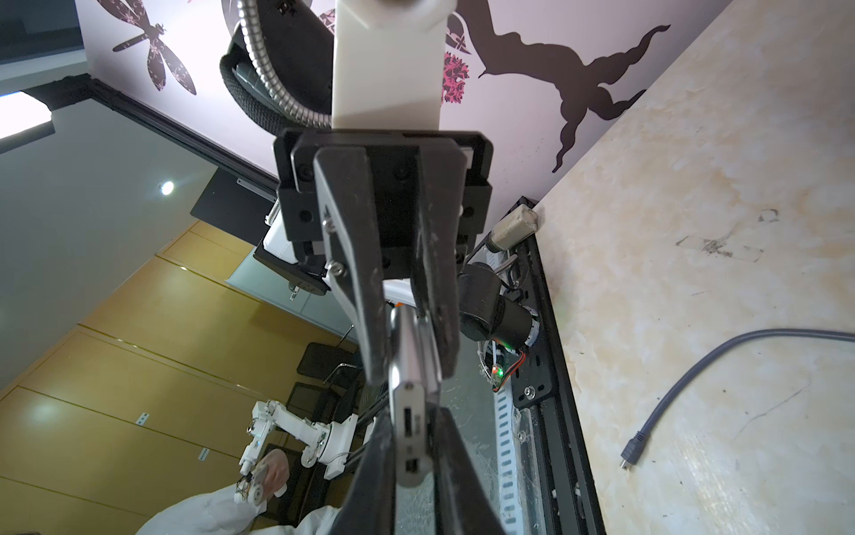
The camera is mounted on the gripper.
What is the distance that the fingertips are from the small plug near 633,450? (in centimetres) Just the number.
27.3

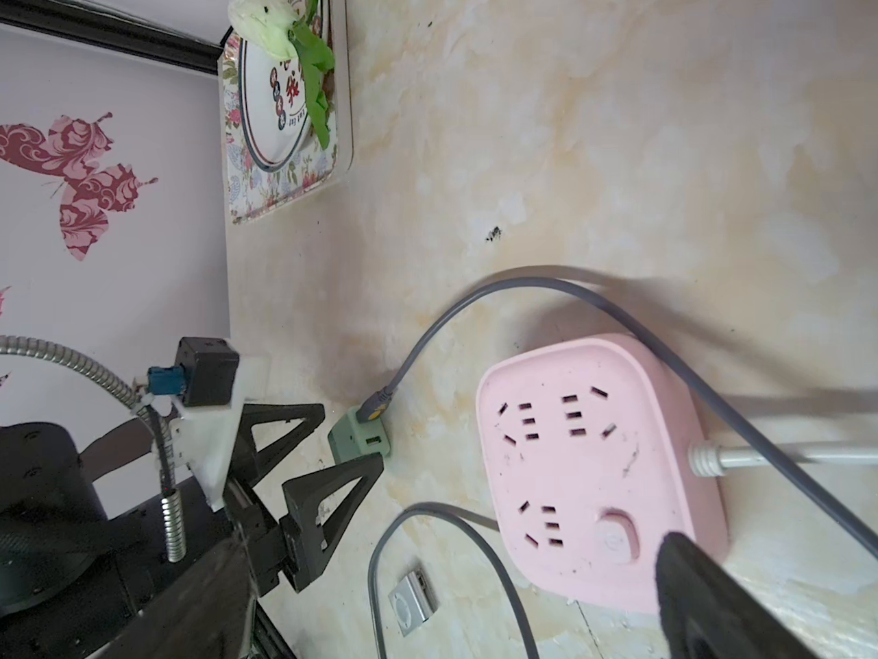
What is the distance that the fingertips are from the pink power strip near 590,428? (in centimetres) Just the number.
10.3

